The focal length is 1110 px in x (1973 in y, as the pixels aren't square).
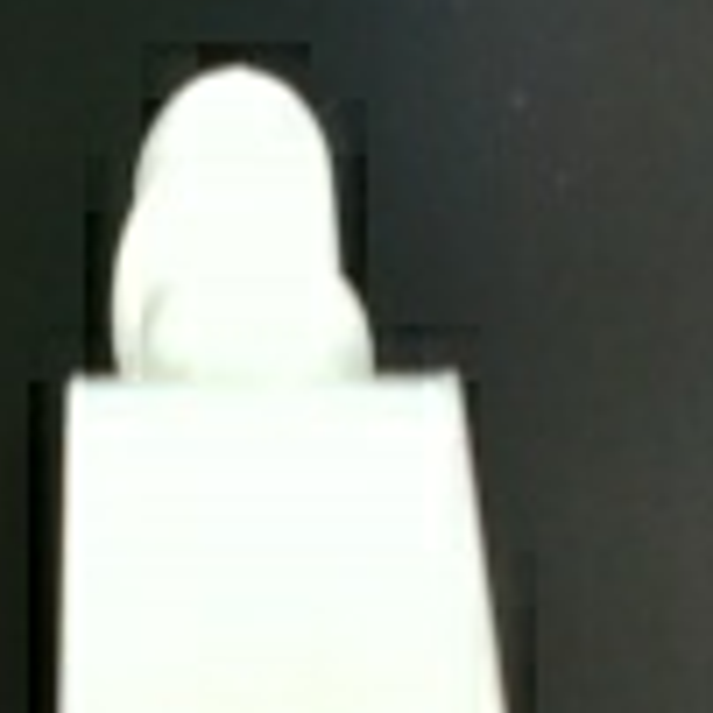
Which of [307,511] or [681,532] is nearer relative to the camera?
[307,511]

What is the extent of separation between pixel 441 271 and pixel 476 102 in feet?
0.060

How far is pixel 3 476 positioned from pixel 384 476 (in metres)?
0.055

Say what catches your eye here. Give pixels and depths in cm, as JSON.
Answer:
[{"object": "white tagged leg block", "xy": [271, 709], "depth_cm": 7.2}]

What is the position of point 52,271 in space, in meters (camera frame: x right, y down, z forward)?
(-0.036, -0.006, 0.128)

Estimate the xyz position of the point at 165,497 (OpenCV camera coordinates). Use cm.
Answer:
(-1.3, 0.5, 7.5)

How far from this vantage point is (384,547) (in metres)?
0.077

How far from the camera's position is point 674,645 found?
122mm

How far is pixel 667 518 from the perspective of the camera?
5.03 inches

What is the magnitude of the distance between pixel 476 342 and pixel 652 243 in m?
0.025

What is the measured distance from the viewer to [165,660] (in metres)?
0.072

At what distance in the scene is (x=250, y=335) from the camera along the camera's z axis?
0.086 m

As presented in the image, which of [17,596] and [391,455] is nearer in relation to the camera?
[391,455]

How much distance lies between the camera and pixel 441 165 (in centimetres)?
14.4

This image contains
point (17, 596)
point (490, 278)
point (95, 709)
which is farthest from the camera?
point (490, 278)

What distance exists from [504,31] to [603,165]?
17 mm

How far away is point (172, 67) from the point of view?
0.143 m

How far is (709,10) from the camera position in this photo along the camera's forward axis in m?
0.162
